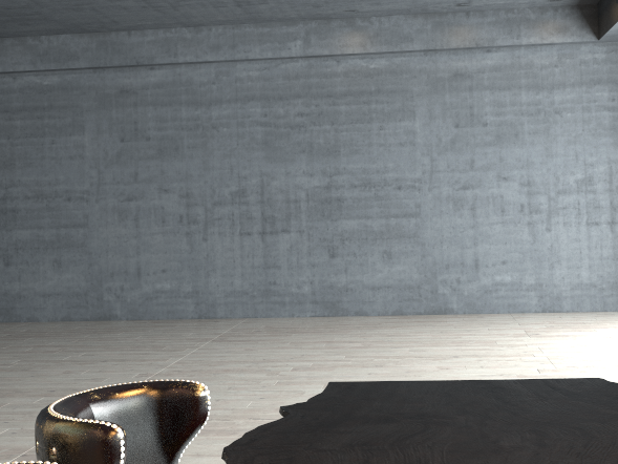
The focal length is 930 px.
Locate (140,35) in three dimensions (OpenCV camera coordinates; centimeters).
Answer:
(-253, -294, 1377)

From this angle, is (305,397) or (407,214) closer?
(305,397)

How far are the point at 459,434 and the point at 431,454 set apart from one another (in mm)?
206

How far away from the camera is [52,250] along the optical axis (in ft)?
46.5

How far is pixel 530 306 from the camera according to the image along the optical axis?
43.7 ft

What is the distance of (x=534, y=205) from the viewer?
13282 millimetres

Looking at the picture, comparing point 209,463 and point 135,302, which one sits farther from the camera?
point 135,302

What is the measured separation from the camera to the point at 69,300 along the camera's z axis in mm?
14156

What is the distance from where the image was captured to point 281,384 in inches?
327

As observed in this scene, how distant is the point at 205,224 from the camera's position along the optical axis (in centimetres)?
1387

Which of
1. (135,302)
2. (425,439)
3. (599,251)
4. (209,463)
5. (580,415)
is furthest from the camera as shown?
(135,302)

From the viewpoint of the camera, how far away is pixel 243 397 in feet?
25.5

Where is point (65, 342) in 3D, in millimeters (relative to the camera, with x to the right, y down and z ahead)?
(-3030, 1373, 11668)

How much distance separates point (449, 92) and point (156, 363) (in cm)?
615

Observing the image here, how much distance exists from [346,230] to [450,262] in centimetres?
157

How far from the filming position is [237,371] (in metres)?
9.11

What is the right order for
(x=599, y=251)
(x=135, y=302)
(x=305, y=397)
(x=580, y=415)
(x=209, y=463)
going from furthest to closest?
(x=135, y=302) > (x=599, y=251) > (x=305, y=397) > (x=209, y=463) > (x=580, y=415)

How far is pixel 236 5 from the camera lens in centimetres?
1237

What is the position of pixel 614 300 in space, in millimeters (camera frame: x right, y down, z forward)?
(4299, 963, 13174)

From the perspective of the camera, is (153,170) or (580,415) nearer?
(580,415)

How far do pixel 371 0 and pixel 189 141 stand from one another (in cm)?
352

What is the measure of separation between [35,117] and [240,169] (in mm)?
3309

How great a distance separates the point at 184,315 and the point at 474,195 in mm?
4631
